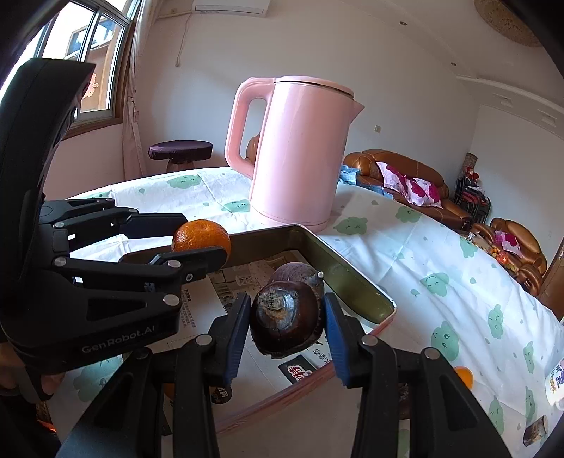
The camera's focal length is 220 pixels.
Question: What's the distance to the surface at (390,148) from the camera position? Give it in meters.
Answer: 2.568 metres.

Question: Measure the surface at (153,190) to the orange at (197,236), straight line. Give it in meters.
Answer: 0.255 metres.

Question: Could you tell me how far apart the dark brown round fruit at (287,314) and the tin at (347,278) really are? Give it in meters.
Answer: 0.116 metres.

